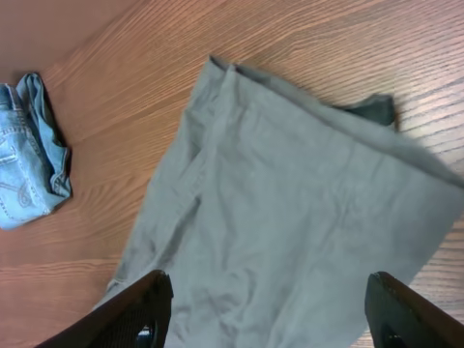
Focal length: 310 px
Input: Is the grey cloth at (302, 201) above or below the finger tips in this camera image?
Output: above
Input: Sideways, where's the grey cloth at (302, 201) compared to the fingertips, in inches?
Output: right by 1.4
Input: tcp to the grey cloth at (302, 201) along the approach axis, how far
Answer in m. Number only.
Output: 0.225
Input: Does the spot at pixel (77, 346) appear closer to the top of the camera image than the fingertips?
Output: no
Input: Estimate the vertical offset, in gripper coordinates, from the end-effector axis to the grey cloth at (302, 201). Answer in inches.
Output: down by 3.9
